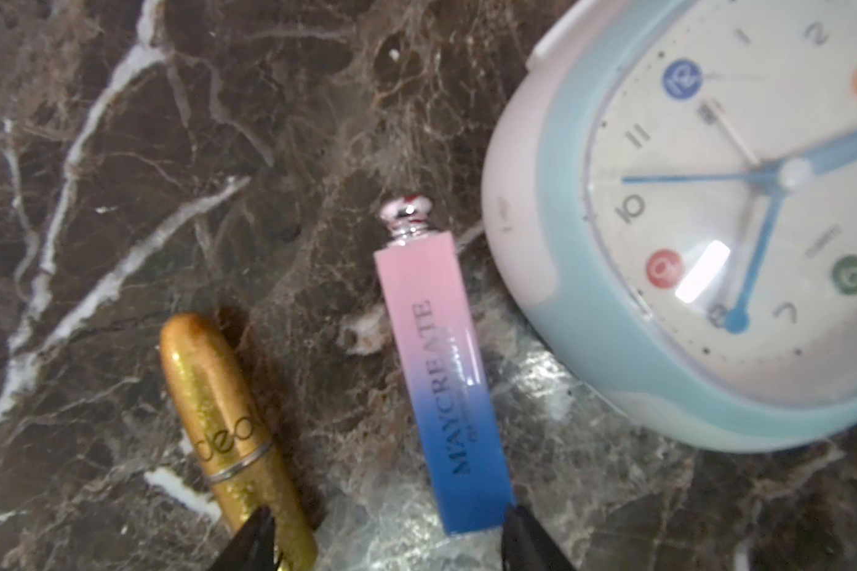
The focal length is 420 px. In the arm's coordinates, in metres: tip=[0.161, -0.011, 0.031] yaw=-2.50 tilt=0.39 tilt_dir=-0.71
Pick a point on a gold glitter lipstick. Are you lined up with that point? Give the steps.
Gold glitter lipstick: pixel (229, 434)
Where the gripper would land: (398, 438)
Offset right in the picture ≈ -0.042 m
Offset up in the picture ≈ 0.007 m
Picture right, in the arm's axes = (cos(yaw), sin(yaw)) = (cos(-2.50), sin(-2.50)) = (-0.801, -0.598)
Picture up, in the arm's axes = (-sin(yaw), cos(yaw)) = (0.598, -0.801)
Move = offset right · picture right + offset up · picture up = -0.042 · (-0.801, -0.598) + 0.007 · (0.598, -0.801) = (0.038, 0.020) m
Goal = tip + move = (0.161, -0.011) + (0.038, 0.020) = (0.199, 0.009) m
Distance to move = √(0.038² + 0.020²) = 0.043 m
Lined up (within 0.02 m)? 0.043 ≥ 0.02, so no
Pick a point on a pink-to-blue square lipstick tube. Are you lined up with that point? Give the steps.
Pink-to-blue square lipstick tube: pixel (442, 391)
Where the gripper would land: (398, 438)
Offset right in the picture ≈ 0.012 m
Offset up in the picture ≈ 0.021 m
Picture right, in the arm's axes = (cos(yaw), sin(yaw)) = (cos(-2.50), sin(-2.50)) = (-0.801, -0.598)
Picture up, in the arm's axes = (-sin(yaw), cos(yaw)) = (0.598, -0.801)
Move = offset right · picture right + offset up · picture up = 0.012 · (-0.801, -0.598) + 0.021 · (0.598, -0.801) = (0.003, -0.024) m
Goal = tip + move = (0.161, -0.011) + (0.003, -0.024) = (0.164, -0.035) m
Distance to move = √(0.003² + (-0.024)²) = 0.024 m
Lined up (within 0.02 m)? 0.024 ≥ 0.02, so no
